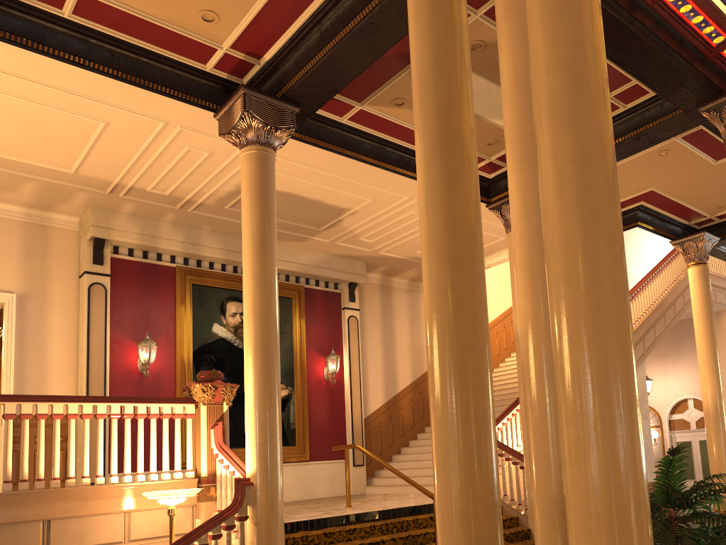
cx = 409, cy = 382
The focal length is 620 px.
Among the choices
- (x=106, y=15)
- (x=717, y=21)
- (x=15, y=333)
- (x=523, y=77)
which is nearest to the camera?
(x=523, y=77)

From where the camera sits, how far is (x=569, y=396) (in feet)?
8.64

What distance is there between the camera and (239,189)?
30.2 ft

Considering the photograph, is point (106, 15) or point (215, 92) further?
point (215, 92)

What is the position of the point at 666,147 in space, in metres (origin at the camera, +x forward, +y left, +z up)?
(8.55, -3.49, 3.25)

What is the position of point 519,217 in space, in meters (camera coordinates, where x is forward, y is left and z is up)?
(3.95, -0.68, 1.06)

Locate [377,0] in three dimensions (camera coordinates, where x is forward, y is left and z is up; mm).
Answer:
(5120, 327, 3171)

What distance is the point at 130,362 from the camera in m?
9.90

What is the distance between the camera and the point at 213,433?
6777 millimetres

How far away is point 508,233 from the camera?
9154 mm

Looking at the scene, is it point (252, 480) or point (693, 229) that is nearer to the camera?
point (252, 480)

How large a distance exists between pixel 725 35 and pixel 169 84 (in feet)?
18.4

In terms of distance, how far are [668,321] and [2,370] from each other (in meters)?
13.5

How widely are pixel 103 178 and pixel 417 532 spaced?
655 cm

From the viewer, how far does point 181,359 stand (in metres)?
10.4

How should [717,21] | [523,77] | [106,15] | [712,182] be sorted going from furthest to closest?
[712,182] > [717,21] > [106,15] > [523,77]

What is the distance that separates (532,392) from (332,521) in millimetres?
4419

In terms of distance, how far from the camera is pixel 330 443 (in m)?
12.2

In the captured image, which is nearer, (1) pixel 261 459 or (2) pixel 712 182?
(1) pixel 261 459

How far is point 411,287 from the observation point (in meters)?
14.5

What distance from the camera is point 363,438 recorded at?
41.5 feet

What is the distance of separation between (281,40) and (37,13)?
6.74 feet

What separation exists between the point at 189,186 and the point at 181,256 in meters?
1.92
